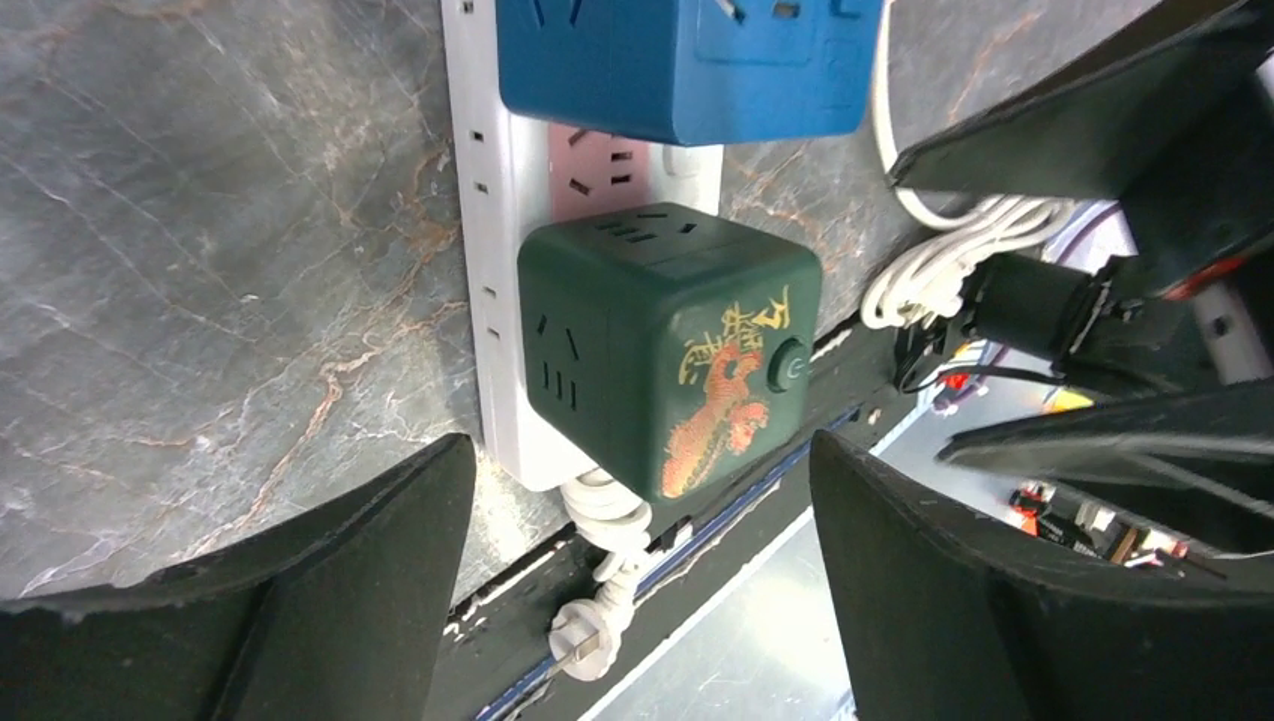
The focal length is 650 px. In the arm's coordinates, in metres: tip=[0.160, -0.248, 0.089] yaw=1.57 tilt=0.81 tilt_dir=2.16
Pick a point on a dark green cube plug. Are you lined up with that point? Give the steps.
Dark green cube plug: at (666, 293)
Spot straight below the gripper: (639, 443)
Gap right in the image ≈ 0.004 m
Gap up in the image ≈ 0.037 m
Image right, in the arm's axes = (cos(yaw), sin(yaw)) = (cos(1.57), sin(1.57)) = (0.001, 1.000)
Image up, in the arm's axes = (-sin(yaw), cos(yaw)) = (-1.000, 0.001)
Move = gap right × image right + gap up × image up = 0.004 × (0.001, 1.000) + 0.037 × (-1.000, 0.001) = (-0.037, 0.004) m
Target = tip + move = (0.160, -0.248) + (-0.037, 0.004) = (0.123, -0.244) m
Length of the move = √((-0.037)² + 0.004²) = 0.037 m
Lined up (within 0.02 m)? 0.037 ≥ 0.02, so no
